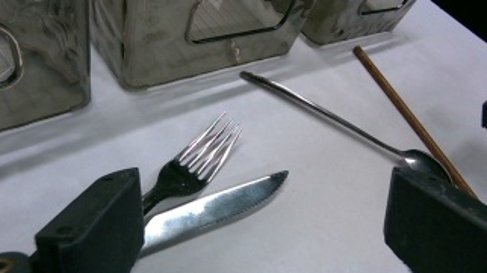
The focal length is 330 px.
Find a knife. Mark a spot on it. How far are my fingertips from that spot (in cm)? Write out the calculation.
Where the fingertips would meet: pixel (266, 185), depth ~ 11.4 cm
Knife: pixel (221, 204), depth ~ 17.3 cm
Forward = object depth - fingertip depth = 17.3 - 11.4 = 5.9 cm
Right of the fingertips ~ -1.9 cm
Down from the fingertips ~ 1.4 cm
Distance = sqrt(forward**2 + right**2 + down**2) = sqrt(5.9**2 + (-1.9)**2 + 1.4**2) = 6.4 cm
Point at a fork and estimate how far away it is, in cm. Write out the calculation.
Pixel: (197, 159)
Edges: (177, 154), (206, 186)
Size in the image = sqrt((206 - 177)**2 + (186 - 154)**2) = 43 px
True size ~ 2.5 cm
Depth = focal length * true size / size in the image = 330 * 2.5 / 43 = 19.2 cm
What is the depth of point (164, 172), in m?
0.172
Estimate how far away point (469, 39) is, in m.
0.442
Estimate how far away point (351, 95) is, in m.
0.276
